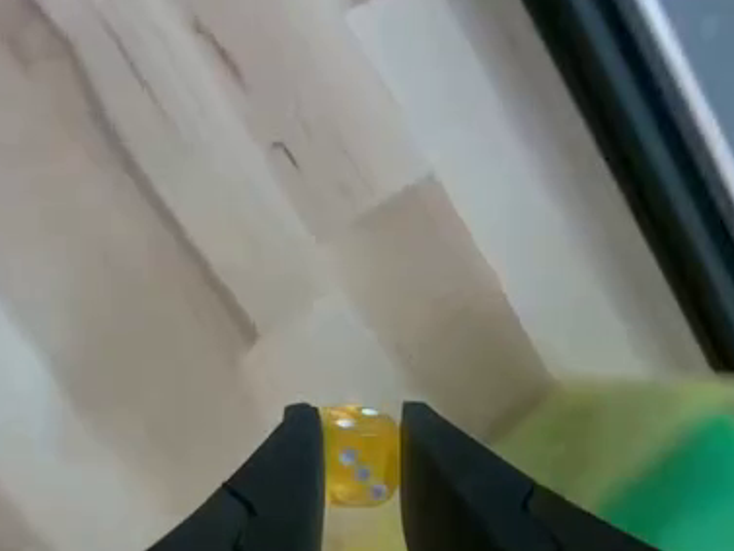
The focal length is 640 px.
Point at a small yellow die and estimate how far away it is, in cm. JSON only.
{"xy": [359, 460], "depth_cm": 10.4}
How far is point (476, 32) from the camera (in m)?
0.20
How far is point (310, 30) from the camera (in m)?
0.19
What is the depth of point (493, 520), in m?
0.07
